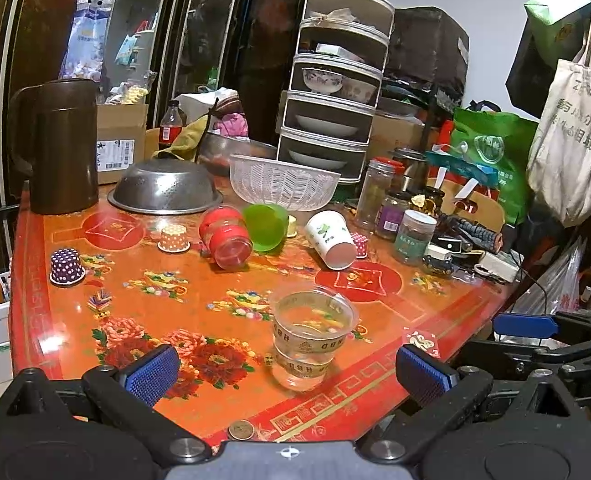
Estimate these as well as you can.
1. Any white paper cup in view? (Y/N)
Y
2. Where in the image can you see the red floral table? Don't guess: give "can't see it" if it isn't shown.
(177, 293)
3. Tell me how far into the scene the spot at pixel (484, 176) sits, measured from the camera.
about 101.3 cm
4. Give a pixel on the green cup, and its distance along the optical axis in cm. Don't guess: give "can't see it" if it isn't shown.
(265, 227), 51.6 cm
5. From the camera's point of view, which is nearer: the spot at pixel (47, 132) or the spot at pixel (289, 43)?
the spot at pixel (47, 132)
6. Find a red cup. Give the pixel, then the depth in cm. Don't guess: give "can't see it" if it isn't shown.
(228, 238), 43.3 cm
